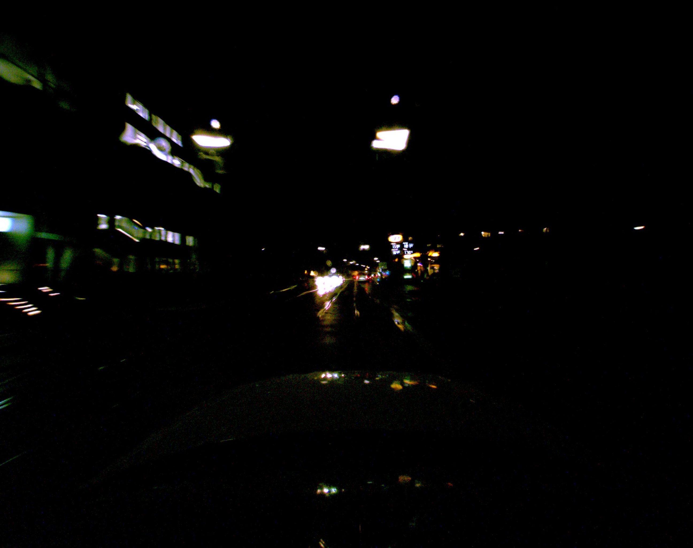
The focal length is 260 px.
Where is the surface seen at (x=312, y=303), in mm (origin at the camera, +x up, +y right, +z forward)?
(-1691, -2126, 14231)

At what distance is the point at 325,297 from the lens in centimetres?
1839

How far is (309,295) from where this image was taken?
67.1 feet

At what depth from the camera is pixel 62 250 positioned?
1961 centimetres

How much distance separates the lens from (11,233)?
49.6ft

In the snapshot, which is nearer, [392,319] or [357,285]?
[392,319]

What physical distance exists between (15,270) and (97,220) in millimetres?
8026

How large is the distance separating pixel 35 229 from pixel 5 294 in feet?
22.0

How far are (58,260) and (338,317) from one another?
78.8 ft

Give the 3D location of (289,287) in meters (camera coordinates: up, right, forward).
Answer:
(-2.02, -8.63, 36.22)

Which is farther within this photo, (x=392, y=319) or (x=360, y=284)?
(x=360, y=284)

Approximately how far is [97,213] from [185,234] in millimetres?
11159

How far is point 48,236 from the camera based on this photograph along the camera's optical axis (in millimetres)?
17842

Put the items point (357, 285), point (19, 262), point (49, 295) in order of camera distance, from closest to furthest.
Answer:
point (49, 295), point (19, 262), point (357, 285)

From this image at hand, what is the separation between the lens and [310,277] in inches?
2695

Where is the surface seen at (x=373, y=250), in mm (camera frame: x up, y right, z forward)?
(5167, 5267, 60987)

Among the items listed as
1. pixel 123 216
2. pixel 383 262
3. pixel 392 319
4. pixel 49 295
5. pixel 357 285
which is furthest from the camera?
pixel 383 262

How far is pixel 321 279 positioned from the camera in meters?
50.0

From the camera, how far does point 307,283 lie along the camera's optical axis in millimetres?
68106

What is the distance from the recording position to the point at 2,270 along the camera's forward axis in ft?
49.5

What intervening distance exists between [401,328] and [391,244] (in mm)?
37478

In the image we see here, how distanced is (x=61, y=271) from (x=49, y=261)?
1.39m

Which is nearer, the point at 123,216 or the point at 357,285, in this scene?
the point at 123,216
